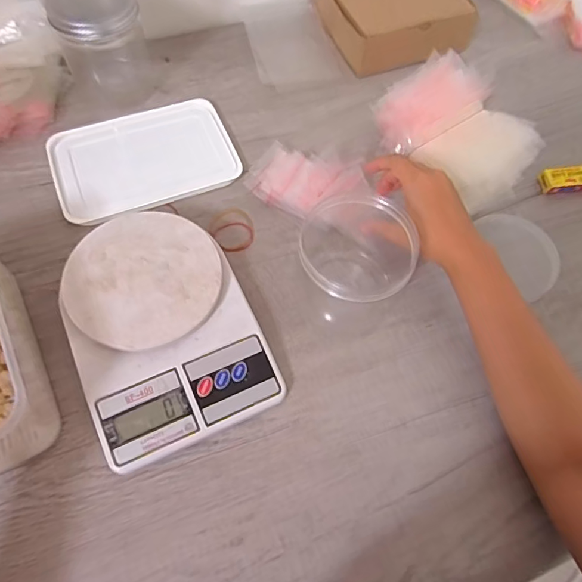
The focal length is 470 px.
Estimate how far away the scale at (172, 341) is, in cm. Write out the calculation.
Edge pixels: (105, 222), (203, 438)
Real size ~ 20.8 cm
Apparent size = sqrt((203 - 105)**2 + (438 - 222)**2) = 237 px
Depth = focal length * real size / apparent size = 470 * 20.8 / 237 = 41.2 cm
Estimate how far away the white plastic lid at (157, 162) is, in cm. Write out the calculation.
Edge pixels: (55, 186), (230, 136)
Real size ~ 20.0 cm
Apparent size = sqrt((230 - 55)**2 + (186 - 136)**2) = 182 px
Depth = focal length * real size / apparent size = 470 * 20.0 / 182 = 51.6 cm
